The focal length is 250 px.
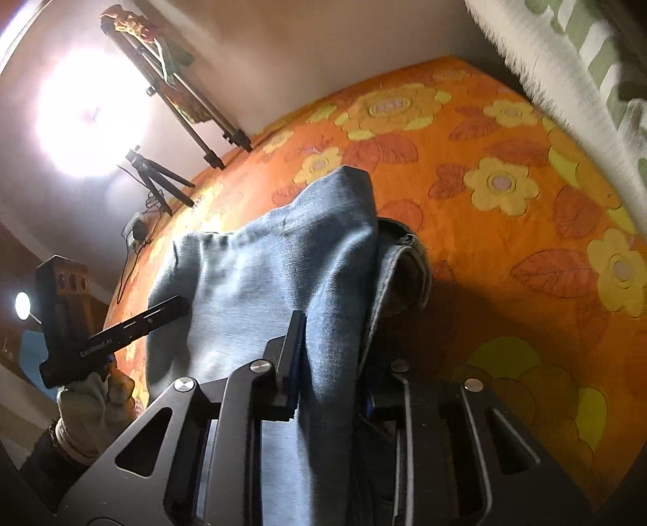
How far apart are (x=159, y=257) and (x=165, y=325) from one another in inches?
13.17

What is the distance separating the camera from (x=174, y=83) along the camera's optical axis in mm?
303

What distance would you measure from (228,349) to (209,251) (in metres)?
0.087

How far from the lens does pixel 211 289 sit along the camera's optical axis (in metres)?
0.188

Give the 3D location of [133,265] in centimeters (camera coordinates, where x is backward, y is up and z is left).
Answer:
(-58.5, -2.7, 55.7)

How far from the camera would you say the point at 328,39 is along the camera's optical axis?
33.1cm

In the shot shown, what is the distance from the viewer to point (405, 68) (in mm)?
357

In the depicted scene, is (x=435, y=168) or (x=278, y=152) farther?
(x=278, y=152)

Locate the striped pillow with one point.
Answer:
[574, 61]

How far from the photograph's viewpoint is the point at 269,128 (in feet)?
1.568

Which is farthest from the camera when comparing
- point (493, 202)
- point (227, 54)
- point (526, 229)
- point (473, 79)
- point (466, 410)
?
point (227, 54)

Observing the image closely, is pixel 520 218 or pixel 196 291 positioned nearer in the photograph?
pixel 520 218

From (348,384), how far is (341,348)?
0.013m

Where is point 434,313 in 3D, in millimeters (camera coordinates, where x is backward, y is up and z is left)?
(-139, -34, -67)

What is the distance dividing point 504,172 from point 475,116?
0.098 meters

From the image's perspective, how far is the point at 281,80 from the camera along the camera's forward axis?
406 mm

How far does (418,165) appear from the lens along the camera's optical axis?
0.209 meters

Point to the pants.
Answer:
(283,283)

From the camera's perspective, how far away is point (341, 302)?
93 mm
